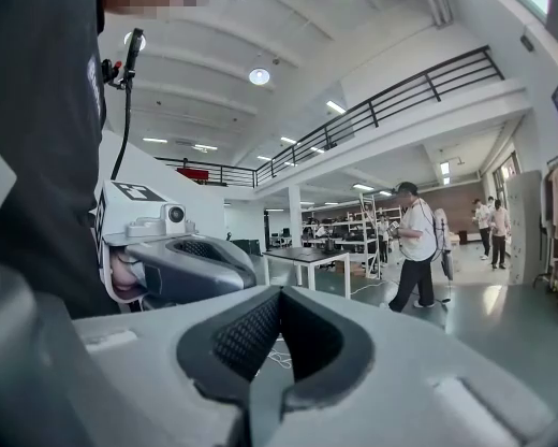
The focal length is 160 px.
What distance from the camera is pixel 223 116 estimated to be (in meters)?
5.741

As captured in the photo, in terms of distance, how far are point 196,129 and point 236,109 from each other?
2424 millimetres

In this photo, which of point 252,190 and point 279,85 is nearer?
point 279,85

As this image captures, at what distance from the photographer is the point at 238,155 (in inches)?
311.29

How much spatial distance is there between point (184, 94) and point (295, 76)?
3802mm

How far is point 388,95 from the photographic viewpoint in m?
2.246

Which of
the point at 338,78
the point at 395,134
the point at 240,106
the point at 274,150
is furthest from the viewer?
the point at 274,150

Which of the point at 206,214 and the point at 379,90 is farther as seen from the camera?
the point at 206,214

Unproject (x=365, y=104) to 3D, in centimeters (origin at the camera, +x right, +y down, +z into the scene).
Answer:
(185.8, -250.4, 265.7)

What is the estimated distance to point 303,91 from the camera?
3.897 m

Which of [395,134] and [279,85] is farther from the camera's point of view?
[279,85]

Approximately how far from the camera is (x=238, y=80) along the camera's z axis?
13.238 ft

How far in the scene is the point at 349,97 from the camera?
3.050 meters

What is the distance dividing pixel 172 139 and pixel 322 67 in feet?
24.277

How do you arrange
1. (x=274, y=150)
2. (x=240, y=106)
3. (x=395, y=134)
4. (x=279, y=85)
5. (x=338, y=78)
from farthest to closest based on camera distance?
(x=274, y=150), (x=240, y=106), (x=279, y=85), (x=338, y=78), (x=395, y=134)

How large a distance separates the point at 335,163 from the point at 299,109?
2.524m

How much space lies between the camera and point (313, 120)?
5388mm

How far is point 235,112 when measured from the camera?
558.3 centimetres

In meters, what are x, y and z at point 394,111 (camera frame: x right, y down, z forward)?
(2.232, -2.111, 2.256)

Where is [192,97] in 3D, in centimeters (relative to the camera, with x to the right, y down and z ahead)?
(-306.4, -429.9, 425.8)

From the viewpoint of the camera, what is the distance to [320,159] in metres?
3.584

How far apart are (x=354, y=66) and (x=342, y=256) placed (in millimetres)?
4280

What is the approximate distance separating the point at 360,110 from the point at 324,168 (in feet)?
5.174
